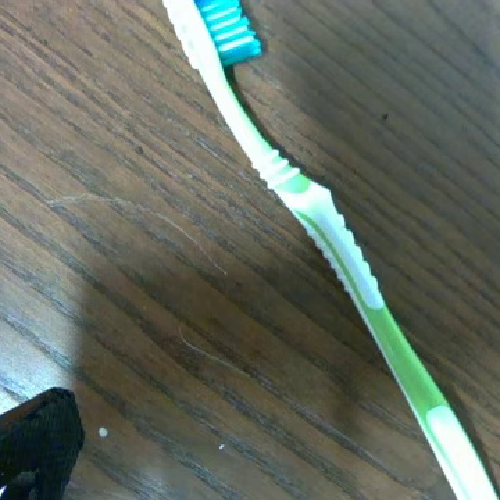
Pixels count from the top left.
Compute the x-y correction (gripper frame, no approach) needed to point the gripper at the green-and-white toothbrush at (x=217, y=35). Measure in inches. The gripper should go 0.7 inches left and 2.8 inches up.
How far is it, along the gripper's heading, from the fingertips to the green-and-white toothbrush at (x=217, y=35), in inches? 2.6 inches forward.
